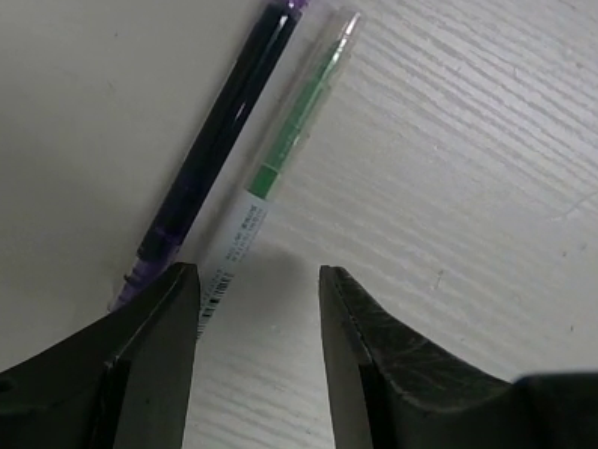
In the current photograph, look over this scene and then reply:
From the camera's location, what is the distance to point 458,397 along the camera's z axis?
69 millimetres

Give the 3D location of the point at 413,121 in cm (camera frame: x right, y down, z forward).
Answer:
(3.1, -2.8, 16.1)

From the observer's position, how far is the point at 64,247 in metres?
0.156

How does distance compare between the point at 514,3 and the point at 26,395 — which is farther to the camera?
the point at 514,3

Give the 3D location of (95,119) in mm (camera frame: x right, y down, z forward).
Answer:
(-53, -27, 151)

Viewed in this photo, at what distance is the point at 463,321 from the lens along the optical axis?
17.4 cm

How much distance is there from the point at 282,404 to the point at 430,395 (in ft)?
0.360

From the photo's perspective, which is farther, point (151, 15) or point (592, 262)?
point (592, 262)

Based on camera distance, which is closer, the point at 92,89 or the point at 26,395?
the point at 26,395

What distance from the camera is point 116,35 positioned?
0.148 metres

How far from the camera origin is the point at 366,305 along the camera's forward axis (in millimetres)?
112

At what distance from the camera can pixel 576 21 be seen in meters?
0.161

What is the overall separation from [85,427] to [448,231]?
124 millimetres

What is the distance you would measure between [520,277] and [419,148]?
0.049 meters

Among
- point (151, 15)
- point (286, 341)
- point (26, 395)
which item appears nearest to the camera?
point (26, 395)

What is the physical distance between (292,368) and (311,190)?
5.2 cm

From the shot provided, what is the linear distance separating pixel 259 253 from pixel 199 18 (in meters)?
0.064

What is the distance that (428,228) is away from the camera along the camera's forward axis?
0.548 feet

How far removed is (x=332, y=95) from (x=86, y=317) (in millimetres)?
90

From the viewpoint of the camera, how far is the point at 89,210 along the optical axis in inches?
6.11

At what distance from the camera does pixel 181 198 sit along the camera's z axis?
15.1 centimetres

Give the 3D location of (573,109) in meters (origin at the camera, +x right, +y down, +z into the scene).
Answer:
(0.077, -0.032, 0.166)

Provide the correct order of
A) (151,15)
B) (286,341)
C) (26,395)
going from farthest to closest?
(286,341), (151,15), (26,395)
